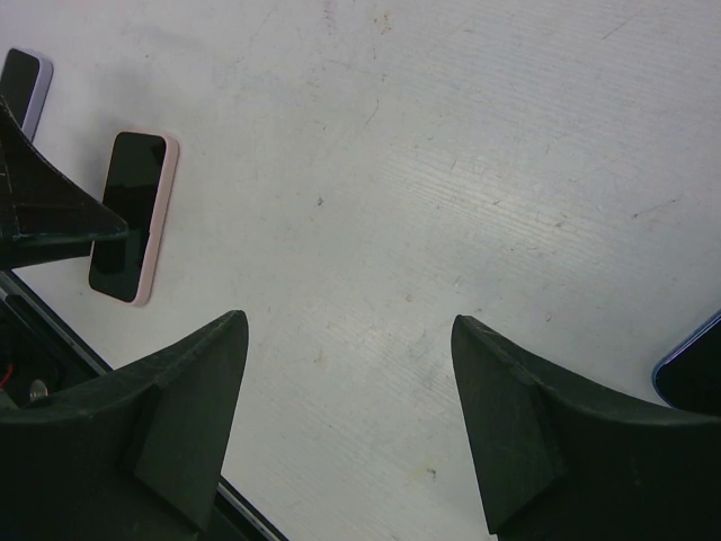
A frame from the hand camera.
How far to the left or right of where the gripper is pointing is the blue-edged phone at [692, 378]? Give it in cm.

16.0 right

Distance of the blue-edged phone at [692, 378] from the lens? Give it in cm. Just the number.

20.6

